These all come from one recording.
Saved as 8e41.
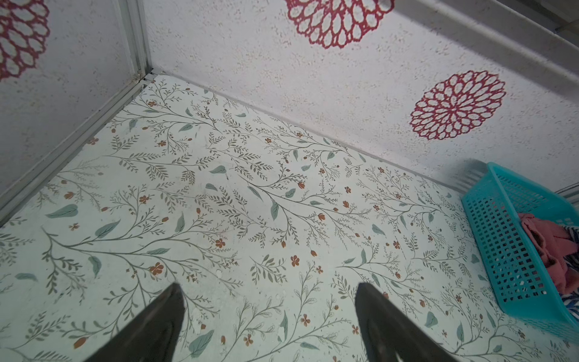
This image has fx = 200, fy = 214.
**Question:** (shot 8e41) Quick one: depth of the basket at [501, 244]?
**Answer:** roughly 0.433 m

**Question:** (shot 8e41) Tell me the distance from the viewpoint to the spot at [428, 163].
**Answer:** roughly 0.598 m

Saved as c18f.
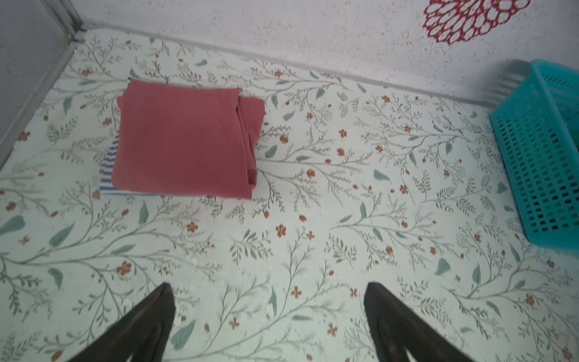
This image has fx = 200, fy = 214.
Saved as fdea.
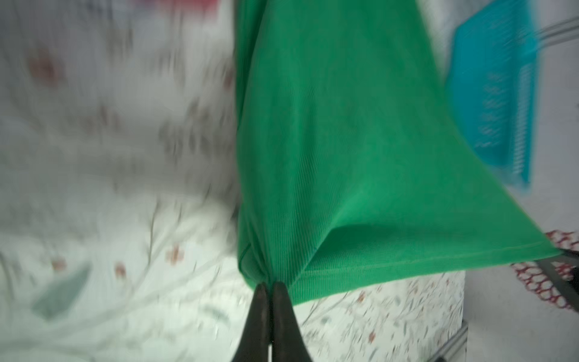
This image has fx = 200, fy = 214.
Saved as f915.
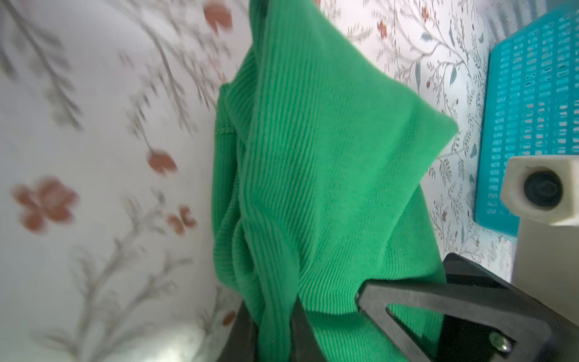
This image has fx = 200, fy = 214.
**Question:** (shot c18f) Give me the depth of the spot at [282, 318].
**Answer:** roughly 0.259 m

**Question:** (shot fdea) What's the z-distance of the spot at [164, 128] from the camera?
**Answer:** roughly 0.137 m

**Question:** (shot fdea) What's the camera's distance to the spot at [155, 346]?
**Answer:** roughly 0.140 m

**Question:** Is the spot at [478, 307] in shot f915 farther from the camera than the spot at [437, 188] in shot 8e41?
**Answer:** no

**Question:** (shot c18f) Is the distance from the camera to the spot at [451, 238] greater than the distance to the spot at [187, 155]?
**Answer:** yes

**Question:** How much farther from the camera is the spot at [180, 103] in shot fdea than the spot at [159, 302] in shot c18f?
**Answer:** 0.059 m

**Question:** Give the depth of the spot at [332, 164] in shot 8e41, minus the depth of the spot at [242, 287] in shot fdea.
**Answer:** 0.322 m

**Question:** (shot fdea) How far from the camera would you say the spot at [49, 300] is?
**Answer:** roughly 0.111 m

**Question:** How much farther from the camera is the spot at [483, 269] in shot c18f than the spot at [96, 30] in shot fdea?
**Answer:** 0.207 m

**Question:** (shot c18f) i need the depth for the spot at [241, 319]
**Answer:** roughly 0.252 m

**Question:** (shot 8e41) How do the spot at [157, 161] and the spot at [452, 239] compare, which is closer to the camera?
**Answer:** the spot at [157, 161]

